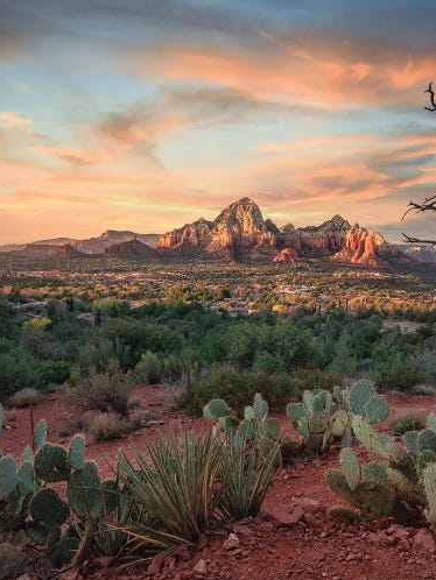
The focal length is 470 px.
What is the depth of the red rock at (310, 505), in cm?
422.7
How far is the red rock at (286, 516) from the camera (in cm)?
382.6
